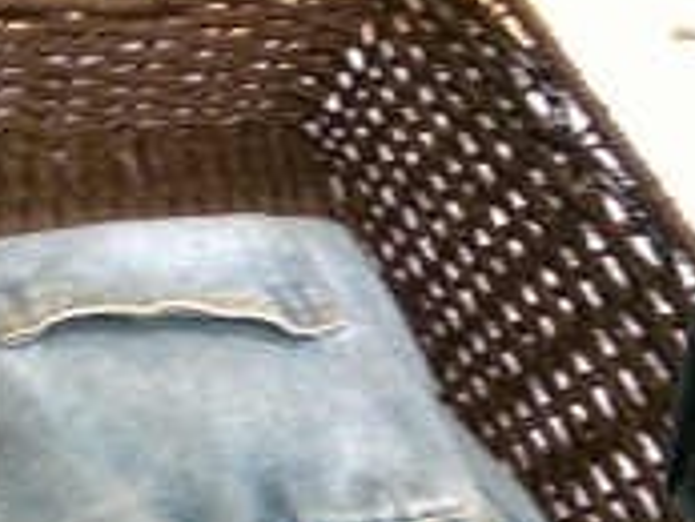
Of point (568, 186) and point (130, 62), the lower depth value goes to point (568, 186).
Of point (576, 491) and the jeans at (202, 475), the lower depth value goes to the jeans at (202, 475).
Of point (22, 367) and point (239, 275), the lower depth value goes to point (22, 367).
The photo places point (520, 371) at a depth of 0.27 m.
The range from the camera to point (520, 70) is 0.26 m.
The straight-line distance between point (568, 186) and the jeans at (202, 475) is 0.13 m.
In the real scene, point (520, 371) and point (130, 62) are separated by 0.16 m, point to point.
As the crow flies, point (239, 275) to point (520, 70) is 0.10 m.
